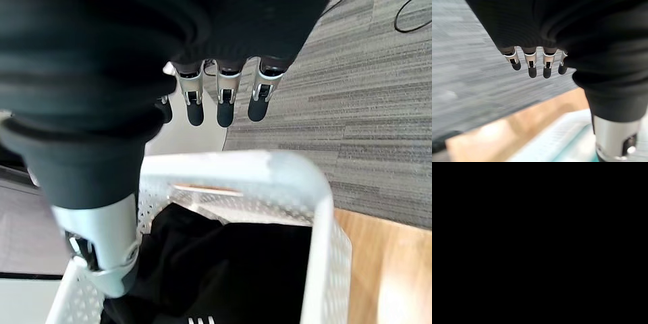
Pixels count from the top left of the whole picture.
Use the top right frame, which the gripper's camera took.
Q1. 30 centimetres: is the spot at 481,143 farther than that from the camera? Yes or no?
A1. no

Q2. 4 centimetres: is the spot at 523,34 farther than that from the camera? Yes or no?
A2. yes

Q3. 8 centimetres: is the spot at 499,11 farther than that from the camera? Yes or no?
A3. no

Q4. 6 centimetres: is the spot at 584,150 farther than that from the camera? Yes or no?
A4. yes

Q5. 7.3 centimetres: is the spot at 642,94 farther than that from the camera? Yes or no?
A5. no

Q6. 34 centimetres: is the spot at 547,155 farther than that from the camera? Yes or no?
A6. no

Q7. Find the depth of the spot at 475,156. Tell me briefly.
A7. 16.7 centimetres, roughly.

